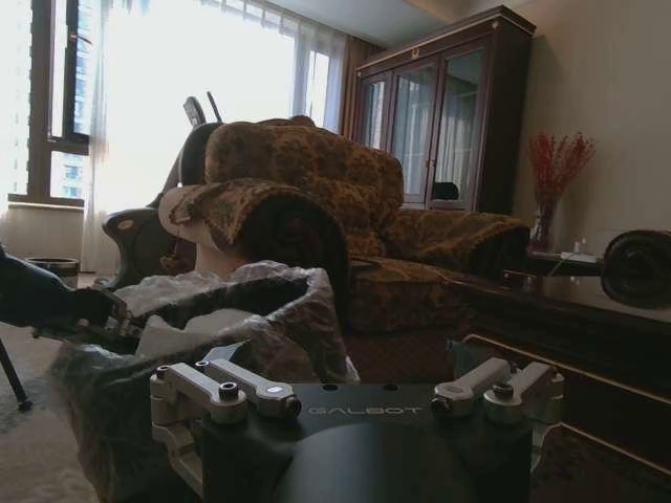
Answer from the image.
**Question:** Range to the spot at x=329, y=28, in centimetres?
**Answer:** 386.6 centimetres

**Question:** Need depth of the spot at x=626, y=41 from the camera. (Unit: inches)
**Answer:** 95.0 inches

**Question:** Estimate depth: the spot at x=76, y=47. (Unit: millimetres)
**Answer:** 2830 millimetres

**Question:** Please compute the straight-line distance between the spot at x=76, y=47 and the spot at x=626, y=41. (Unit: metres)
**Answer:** 3.562 metres

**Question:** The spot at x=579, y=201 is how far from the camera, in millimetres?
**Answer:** 2599 millimetres

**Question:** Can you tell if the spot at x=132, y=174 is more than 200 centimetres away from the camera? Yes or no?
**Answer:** Yes

